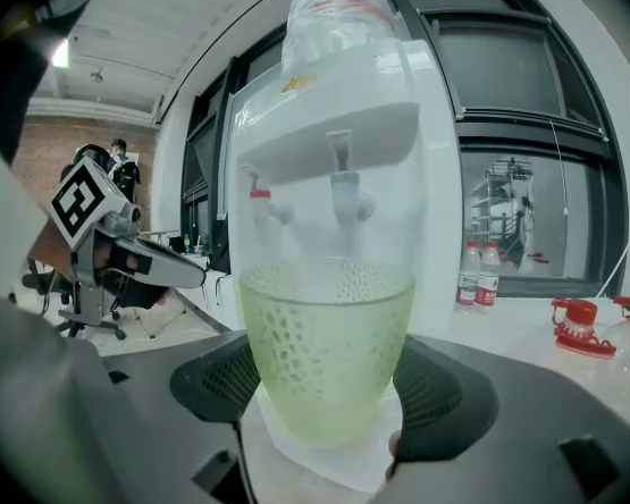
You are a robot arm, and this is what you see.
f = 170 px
Prompt: Which is farther away in this picture, the cup seen at <328, 352> or the point at <455, 171>?
Response: The point at <455, 171> is the farther one.

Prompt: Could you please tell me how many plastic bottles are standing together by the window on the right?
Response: Two bottles

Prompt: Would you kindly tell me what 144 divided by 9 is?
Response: 16

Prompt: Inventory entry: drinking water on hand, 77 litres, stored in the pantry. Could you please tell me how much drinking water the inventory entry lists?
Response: The entry lists 77 litres of drinking water.

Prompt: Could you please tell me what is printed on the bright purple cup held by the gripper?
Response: The cup held by the gripper is actually a translucent pale green, not bright purple.

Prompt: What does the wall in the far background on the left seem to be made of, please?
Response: It seems to be made of brick.

Prompt: Which is farther away in this picture, the point at <191, 216> or the point at <278, 147>?
Response: The point at <191, 216>.

